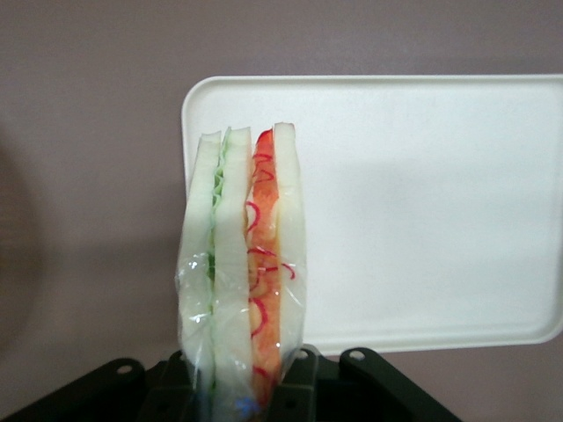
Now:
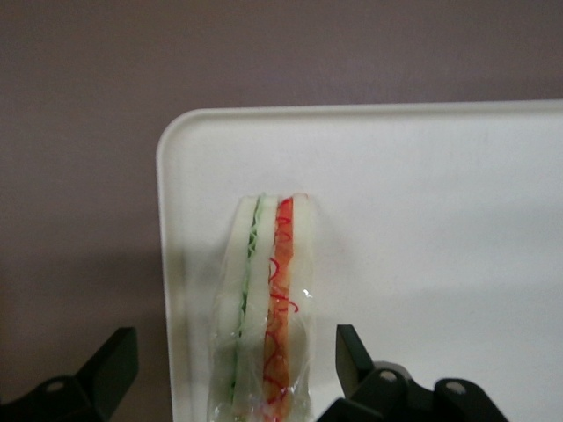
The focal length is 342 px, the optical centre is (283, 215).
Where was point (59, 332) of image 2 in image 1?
[103, 254]
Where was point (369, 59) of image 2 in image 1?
[346, 39]
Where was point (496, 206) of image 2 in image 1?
[440, 155]
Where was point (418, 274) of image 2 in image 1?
[381, 207]
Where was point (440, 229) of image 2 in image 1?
[398, 172]
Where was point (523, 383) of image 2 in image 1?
[456, 288]
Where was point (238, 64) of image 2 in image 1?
[244, 41]
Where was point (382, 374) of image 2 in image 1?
on the gripper
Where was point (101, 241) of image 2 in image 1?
[136, 182]
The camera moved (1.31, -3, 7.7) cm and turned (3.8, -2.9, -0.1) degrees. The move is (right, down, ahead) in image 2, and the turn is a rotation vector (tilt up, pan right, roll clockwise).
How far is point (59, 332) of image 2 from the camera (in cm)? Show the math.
In image 1: (103, 254)
Lens distortion: small
Corrected for the turn = (103, 254) rotated by (-3.8, 2.9, 0.1) degrees = (123, 276)
Shift in x = 123 - 59 = 64 px
Pixels from centre = 123 - 283 = -160 px
Depth = (focal length * move right - pixels from centre * move ahead) / shift = (342 * 1.31 - (-160) * 7.7) / 64 = (448.02 - (-1232)) / 64 = 1680.02 / 64 = 26.3 cm
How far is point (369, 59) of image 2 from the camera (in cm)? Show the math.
In image 1: (346, 39)
Lens distortion: small
Corrected for the turn = (346, 39) rotated by (-3.8, 2.9, 0.1) degrees = (362, 65)
Shift in x = 362 - 369 = -7 px, too small to triangulate
Depth by eye ≈ 24.4 cm
